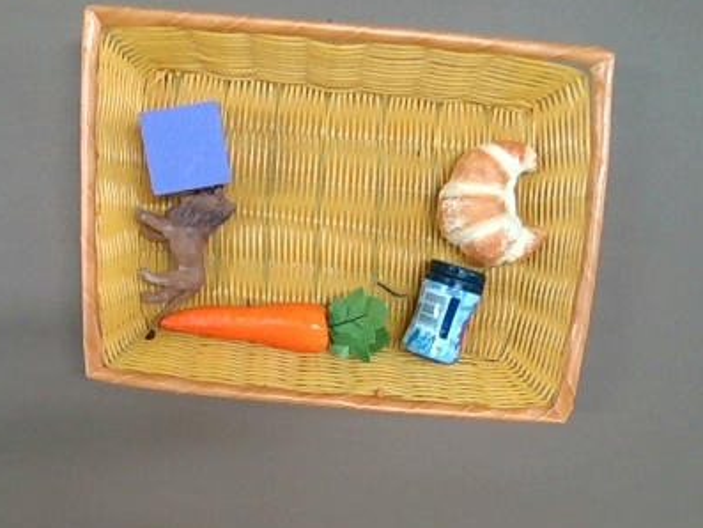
(1) Real dimensions only: which is smaller, the basket at <353, 121> or the cube at <183, 137>?
Solution: cube
(2) To bring the basket at <353, 121> to the croissant at <478, 218>, should the robot move it toward the left or the right side of the image?
Solution: right
(3) To get to the croissant at <478, 218>, does the basket at <353, 121> need to travel up or down in the frame?
Solution: down
(4) In camera-relative terms, what left/right, up/down and forward/back movement carries the basket at <353, 121> to the position of the cube at <183, 137>? [meters] Count right and down and forward as positive.
Solution: -0.13, 0.03, -0.06
